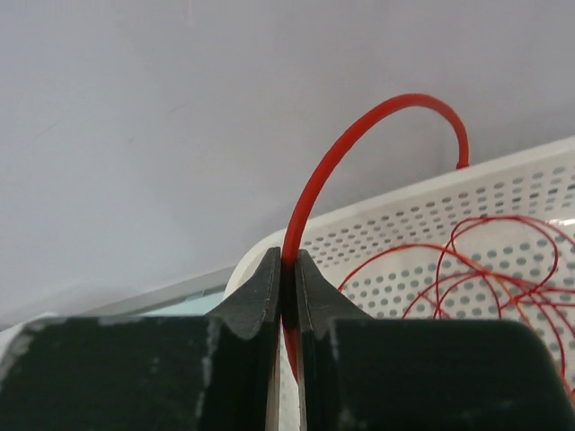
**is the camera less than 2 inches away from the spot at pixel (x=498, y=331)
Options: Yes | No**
Yes

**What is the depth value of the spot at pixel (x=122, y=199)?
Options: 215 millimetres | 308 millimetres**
308 millimetres

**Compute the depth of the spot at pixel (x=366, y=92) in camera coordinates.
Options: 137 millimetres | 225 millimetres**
225 millimetres

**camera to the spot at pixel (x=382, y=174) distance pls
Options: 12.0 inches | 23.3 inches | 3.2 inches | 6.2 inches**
12.0 inches

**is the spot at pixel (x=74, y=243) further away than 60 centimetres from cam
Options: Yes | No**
No

